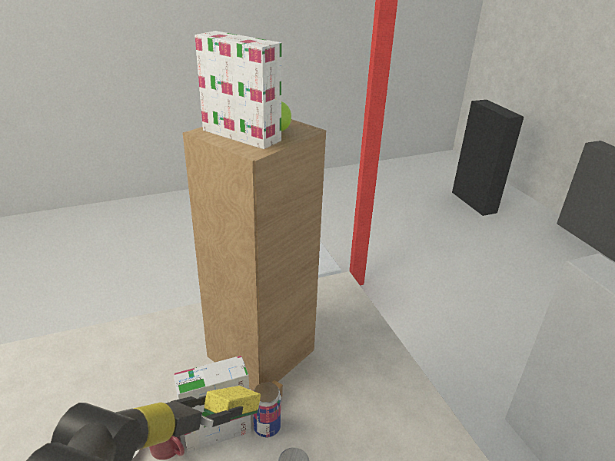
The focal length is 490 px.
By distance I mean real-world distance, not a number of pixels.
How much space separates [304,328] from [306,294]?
0.12 meters

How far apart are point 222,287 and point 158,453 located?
40.9 cm

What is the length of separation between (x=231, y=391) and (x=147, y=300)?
5.746ft

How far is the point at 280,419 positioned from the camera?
120.5cm

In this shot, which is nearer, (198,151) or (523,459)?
(198,151)

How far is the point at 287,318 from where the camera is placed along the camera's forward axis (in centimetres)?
126.5

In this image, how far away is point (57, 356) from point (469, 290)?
2.15 metres

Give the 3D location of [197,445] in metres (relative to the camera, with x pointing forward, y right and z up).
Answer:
(1.164, -0.264, -0.514)

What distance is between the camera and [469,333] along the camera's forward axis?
97.74 inches

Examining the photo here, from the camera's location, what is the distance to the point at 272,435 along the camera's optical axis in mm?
1201

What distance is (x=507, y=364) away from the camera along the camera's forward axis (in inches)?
91.13

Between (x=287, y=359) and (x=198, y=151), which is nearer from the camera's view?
(x=198, y=151)

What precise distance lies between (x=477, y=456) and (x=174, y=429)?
75.7cm

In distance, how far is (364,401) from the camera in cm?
130.8

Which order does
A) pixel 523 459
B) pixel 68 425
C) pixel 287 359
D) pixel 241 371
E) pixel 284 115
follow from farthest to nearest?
pixel 523 459 → pixel 287 359 → pixel 241 371 → pixel 284 115 → pixel 68 425

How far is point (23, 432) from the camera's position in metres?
1.20

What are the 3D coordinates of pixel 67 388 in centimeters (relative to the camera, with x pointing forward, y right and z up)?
(131.3, -64.8, -42.6)

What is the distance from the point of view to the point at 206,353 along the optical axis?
1.44 m

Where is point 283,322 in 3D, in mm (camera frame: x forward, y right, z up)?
(1256, -63, -237)

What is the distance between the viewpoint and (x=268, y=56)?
0.91 metres

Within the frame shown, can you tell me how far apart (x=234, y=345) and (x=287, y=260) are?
29.8cm

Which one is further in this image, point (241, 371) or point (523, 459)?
point (523, 459)

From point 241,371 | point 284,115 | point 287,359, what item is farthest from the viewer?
point 287,359
